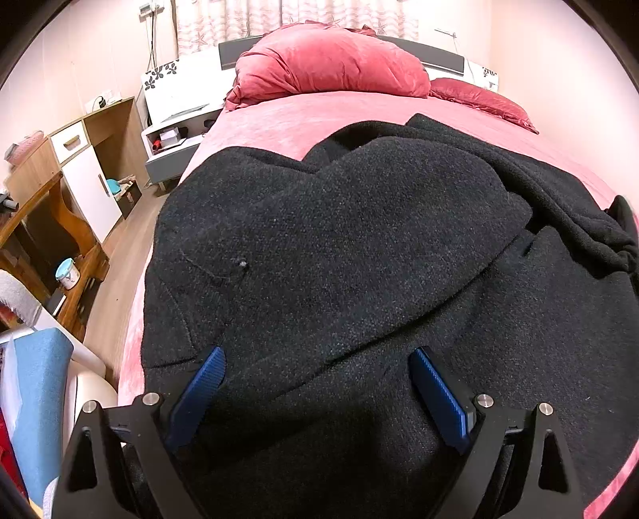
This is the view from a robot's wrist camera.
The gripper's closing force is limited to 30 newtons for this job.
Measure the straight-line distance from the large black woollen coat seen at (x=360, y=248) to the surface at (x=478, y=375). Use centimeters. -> 7.7
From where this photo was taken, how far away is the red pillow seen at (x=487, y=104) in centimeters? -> 84.3
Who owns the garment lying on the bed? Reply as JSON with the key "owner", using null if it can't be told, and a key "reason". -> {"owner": null, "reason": "The photo does not show who owns it."}
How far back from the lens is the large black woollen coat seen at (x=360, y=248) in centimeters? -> 10.1
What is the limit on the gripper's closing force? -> The closing force is limited to 30 newtons.
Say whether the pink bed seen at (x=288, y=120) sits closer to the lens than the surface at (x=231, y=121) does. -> yep
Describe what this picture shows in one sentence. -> A gripper with two jaws is over a dark woollen garment spread on a bed in a bedroom, with wooden furniture to the left.
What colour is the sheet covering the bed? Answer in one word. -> Pink
